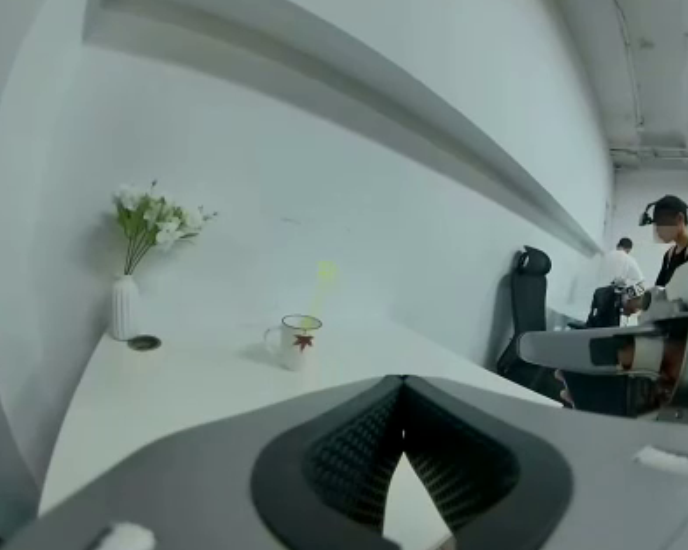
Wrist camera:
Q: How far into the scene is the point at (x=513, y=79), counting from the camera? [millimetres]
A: 792 mm.
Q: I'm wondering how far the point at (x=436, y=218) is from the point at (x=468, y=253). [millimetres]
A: 284 mm.
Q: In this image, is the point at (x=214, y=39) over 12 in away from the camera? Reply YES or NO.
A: YES.
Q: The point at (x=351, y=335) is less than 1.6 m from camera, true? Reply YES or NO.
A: YES.
